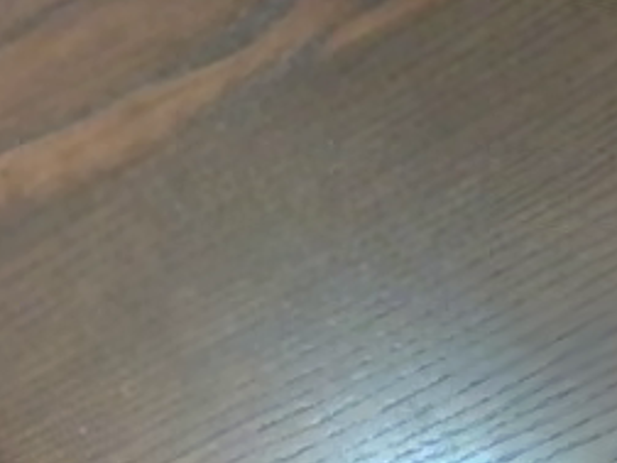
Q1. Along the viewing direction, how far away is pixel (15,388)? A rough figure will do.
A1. Roughly 28 centimetres

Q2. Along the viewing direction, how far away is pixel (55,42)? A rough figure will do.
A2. Roughly 26 centimetres

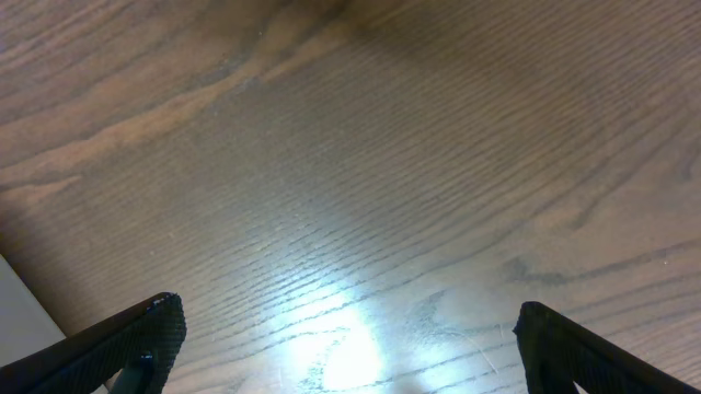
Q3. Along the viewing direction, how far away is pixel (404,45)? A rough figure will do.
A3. Roughly 22 centimetres

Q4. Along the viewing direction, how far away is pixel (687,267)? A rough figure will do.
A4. Roughly 25 centimetres

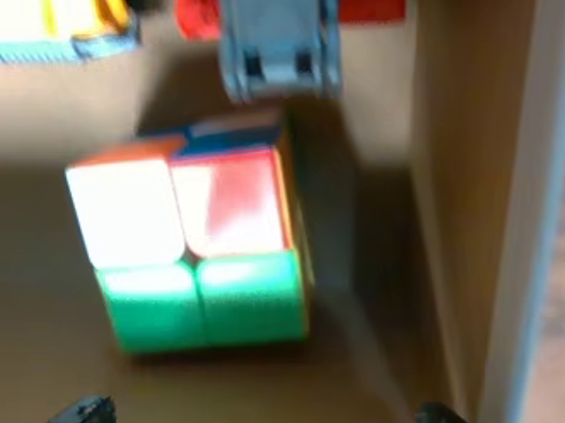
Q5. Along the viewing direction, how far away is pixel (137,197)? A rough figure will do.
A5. Roughly 14 centimetres

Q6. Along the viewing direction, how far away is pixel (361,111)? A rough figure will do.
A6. Roughly 17 centimetres

